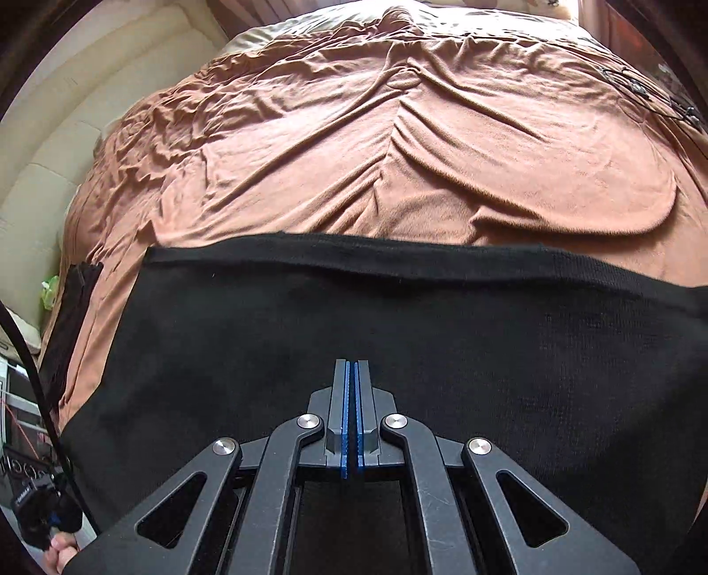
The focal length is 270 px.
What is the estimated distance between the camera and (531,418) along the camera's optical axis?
13.1 cm

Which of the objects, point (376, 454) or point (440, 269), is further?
point (440, 269)

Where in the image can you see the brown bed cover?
(354,155)

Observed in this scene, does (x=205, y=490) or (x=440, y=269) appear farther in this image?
(x=440, y=269)

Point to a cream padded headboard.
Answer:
[66, 155]

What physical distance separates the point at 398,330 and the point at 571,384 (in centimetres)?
11.8

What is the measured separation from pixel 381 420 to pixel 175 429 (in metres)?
0.176

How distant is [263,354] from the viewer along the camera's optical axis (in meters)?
0.179

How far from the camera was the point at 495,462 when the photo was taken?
61mm

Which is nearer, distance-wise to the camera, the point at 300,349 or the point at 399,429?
the point at 399,429

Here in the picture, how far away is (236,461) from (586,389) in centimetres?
18.5

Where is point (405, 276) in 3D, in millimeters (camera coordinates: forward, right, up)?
(175, 33, 16)

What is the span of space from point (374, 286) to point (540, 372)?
12.0 cm

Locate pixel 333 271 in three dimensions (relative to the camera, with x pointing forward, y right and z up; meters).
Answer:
(0.183, -0.012, 0.020)

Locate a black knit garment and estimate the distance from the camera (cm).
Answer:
(398, 319), 17.4 cm

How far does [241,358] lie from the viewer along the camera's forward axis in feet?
0.593

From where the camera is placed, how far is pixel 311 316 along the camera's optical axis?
18.4 centimetres

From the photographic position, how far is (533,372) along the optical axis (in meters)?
0.142

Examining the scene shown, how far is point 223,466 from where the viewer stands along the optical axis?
61mm

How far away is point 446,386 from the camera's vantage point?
150 millimetres
